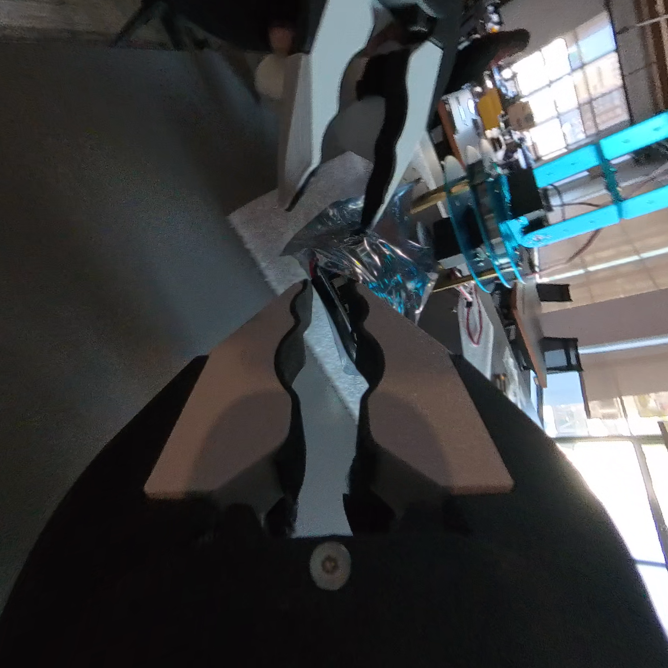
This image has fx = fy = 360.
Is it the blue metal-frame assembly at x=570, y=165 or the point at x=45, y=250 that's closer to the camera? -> The point at x=45, y=250.
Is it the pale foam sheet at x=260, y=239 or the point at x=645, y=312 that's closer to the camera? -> The pale foam sheet at x=260, y=239.
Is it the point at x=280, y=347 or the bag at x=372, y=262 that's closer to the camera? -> The point at x=280, y=347.
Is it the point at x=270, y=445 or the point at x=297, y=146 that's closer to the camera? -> The point at x=270, y=445.
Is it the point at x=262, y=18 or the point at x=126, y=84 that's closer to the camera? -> The point at x=126, y=84.
